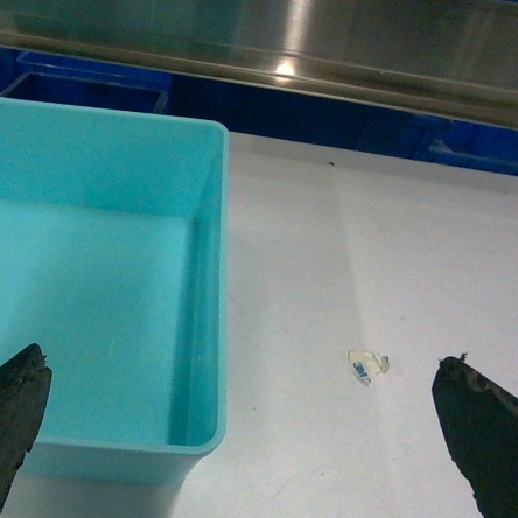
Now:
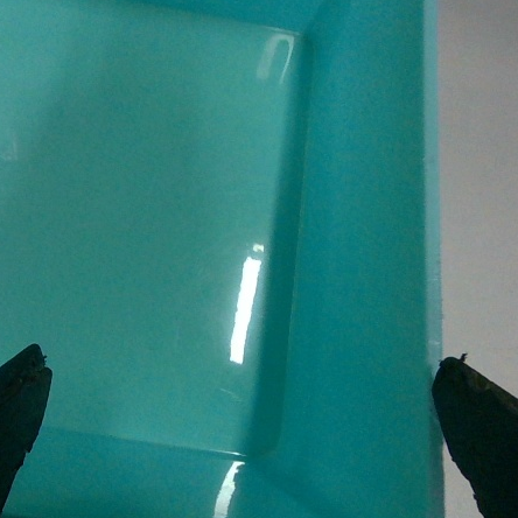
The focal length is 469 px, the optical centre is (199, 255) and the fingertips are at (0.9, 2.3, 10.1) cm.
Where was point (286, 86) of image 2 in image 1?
[183, 249]
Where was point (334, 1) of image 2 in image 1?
[203, 200]
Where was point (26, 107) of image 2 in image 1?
[20, 275]
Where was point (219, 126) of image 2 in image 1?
[144, 275]
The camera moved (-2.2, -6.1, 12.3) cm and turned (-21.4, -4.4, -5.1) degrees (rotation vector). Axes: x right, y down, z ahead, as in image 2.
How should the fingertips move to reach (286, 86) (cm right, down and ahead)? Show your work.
Same point in image 1: (183, 249)
Lens distortion: small
Without the rotation = (183, 249) rotated by (21.4, 4.4, 5.1) degrees = (229, 64)
Shift in x = 229 - 286 = -57 px
Pixels from centre = 229 - 199 = 30 px
Depth = (focal length × move right - pixels from centre × move ahead) / shift = (469 × (-2.2) - 30 × 12.3) / (-57) = (-1031.8 - 369) / (-57) = -1400.8 / (-57) = 24.6 cm
Right of the camera = (x - centre x) × depth / focal length = (286 - 199) × 24.6 / 469 = 4.6 cm
Down from the camera = (y - centre y) × depth / focal length = (86 - 255) × 24.6 / 469 = -8.9 cm
From the fingertips = (right, down, depth) - fingertips = (4.6, -8.9, 24.6) - (0.9, 2.3, 10.1) = (3.7, -11.2, 14.5) cm
Between the fingers? no
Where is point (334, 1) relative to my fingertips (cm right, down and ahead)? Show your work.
Same point in image 1: (203, 200)
Lens distortion: small
Without the rotation = (203, 200) rotated by (21.4, 4.4, 5.1) degrees = (256, 7)
Shift in x = 256 - 334 = -78 px
Pixels from centre = 256 - 199 = 57 px
Depth = (focal length × move right - pixels from centre × move ahead) / shift = (469 × (-2.2) - 57 × 12.3) / (-78) = (-1031.8 - 701.1) / (-78) = -1732.9 / (-78) = 22.2 cm
Right of the camera = (x - centre x) × depth / focal length = (334 - 199) × 22.2 / 469 = 6.4 cm
Down from the camera = (y - centre y) × depth / focal length = (1 - 255) × 22.2 / 469 = -12.0 cm
From the fingertips = (right, down, depth) - fingertips = (6.4, -12.0, 22.2) - (0.9, 2.3, 10.1) = (5.5, -14.3, 12.1) cm
Between the fingers? no
